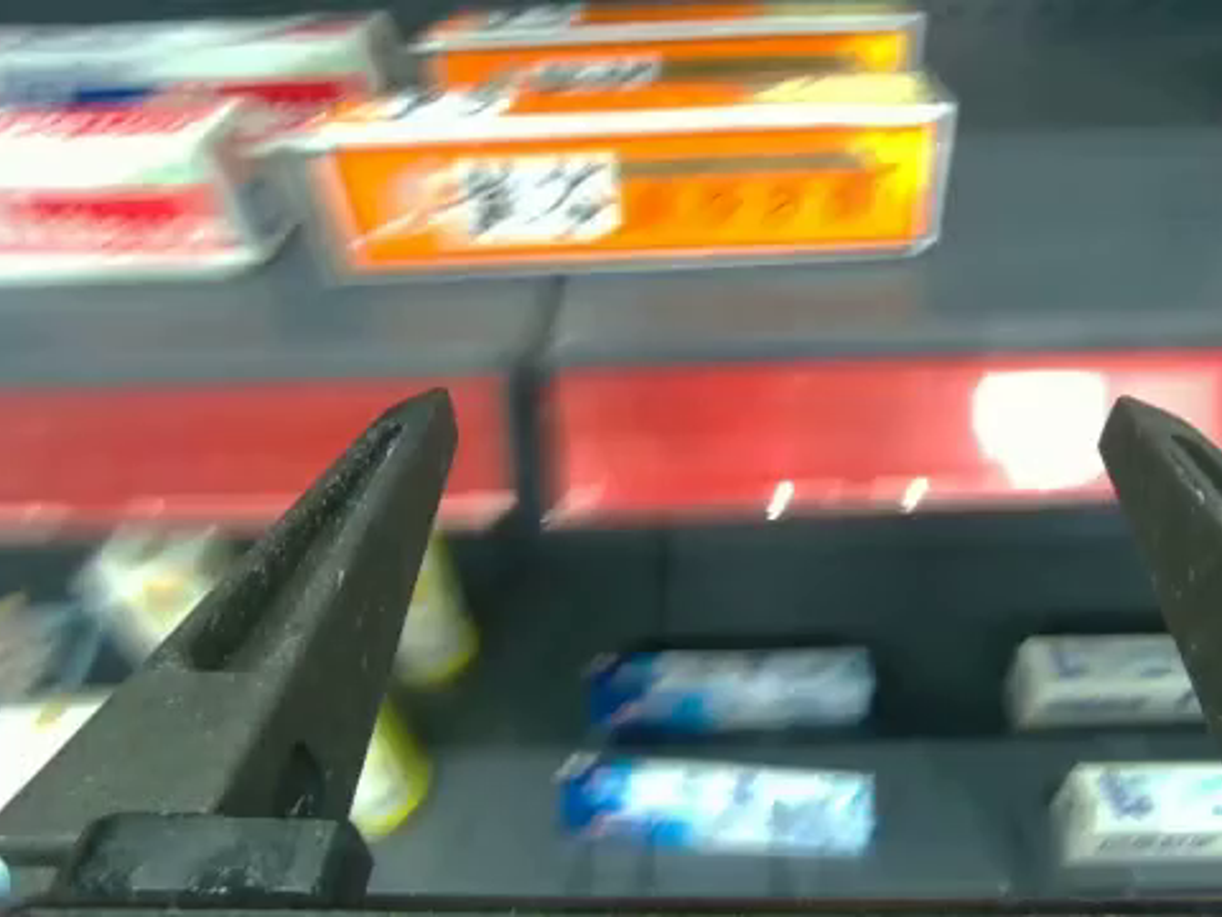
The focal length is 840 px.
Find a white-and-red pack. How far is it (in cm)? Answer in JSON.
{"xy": [47, 192], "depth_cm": 26.1}
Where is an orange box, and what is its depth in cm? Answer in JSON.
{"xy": [790, 169], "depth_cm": 24.9}
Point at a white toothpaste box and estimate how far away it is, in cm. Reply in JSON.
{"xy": [1139, 813], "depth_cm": 50.8}
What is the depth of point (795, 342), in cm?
23.2
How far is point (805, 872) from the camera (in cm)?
54.4
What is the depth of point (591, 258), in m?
0.272
